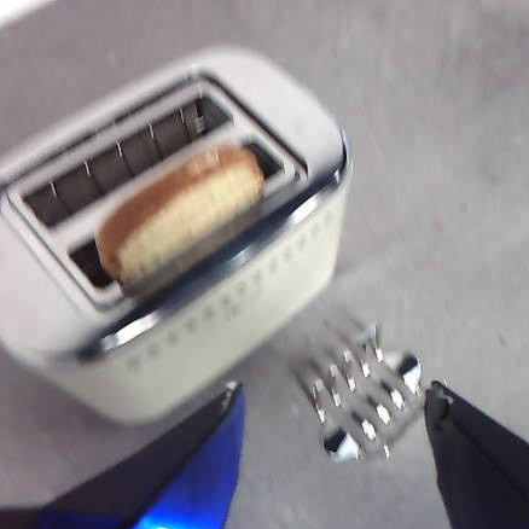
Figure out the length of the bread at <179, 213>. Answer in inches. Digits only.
4.2
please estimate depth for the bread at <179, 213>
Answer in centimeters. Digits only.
30.8
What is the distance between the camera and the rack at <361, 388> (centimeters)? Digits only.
49.1
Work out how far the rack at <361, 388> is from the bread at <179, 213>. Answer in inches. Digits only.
9.9
